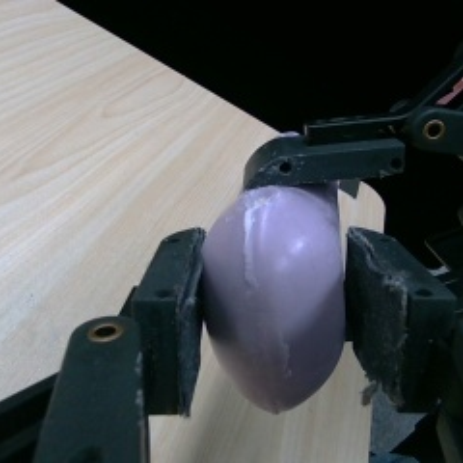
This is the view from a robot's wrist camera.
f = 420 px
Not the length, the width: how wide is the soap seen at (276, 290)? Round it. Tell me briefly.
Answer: I'd put it at 3 cm.
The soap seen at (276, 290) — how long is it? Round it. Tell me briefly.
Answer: I'd put the soap seen at (276, 290) at 5 cm.
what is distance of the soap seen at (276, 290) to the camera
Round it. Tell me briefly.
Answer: Estimated at 8 cm.
